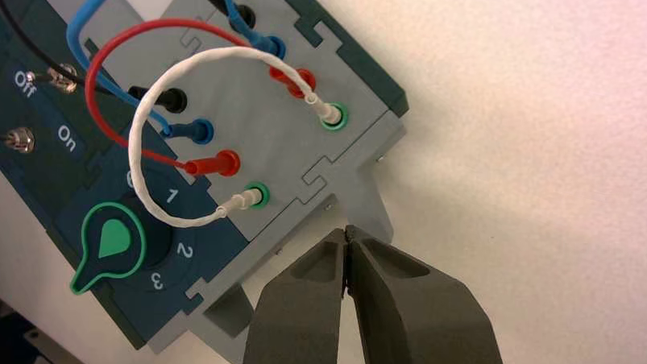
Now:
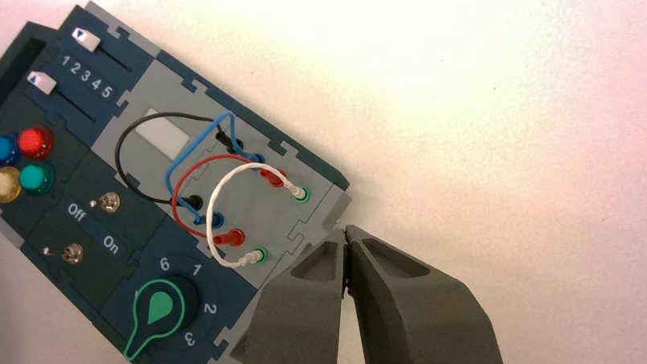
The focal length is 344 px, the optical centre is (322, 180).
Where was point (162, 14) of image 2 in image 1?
out of view
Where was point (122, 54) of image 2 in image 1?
out of view
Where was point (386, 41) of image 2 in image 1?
out of view
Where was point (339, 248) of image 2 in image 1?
on the gripper
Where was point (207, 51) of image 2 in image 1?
out of view
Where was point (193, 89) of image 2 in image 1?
out of view
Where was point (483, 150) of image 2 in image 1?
out of view
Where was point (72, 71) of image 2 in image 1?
out of view
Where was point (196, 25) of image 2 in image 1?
out of view
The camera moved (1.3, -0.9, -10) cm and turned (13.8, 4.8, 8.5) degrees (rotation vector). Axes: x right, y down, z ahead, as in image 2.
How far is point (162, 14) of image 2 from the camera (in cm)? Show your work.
In image 1: out of view, so can't triangulate
Depth ~ 40.2 cm
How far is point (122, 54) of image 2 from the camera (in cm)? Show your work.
In image 1: out of view, so can't triangulate
Depth ~ 30.6 cm
